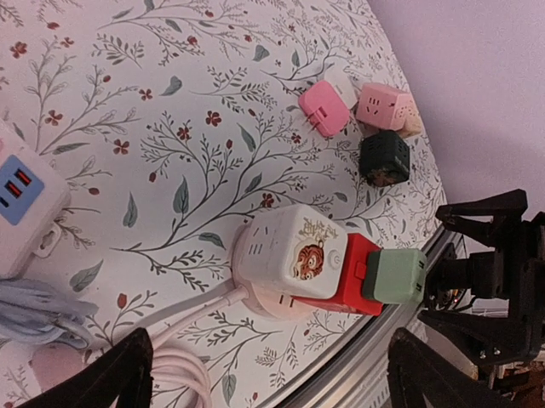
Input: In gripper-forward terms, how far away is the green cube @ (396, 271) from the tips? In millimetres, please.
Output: 96 millimetres
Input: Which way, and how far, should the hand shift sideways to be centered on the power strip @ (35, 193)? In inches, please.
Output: Left 5.8 inches
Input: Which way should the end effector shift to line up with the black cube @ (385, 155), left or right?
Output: Right
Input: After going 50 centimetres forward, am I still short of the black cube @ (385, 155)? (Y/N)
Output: N
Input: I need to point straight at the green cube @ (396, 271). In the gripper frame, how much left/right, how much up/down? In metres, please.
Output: Right 0.093 metres, then down 0.045 metres
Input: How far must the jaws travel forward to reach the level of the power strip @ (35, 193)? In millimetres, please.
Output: 67 millimetres
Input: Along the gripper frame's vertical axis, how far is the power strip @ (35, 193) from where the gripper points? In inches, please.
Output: Up 1.2 inches
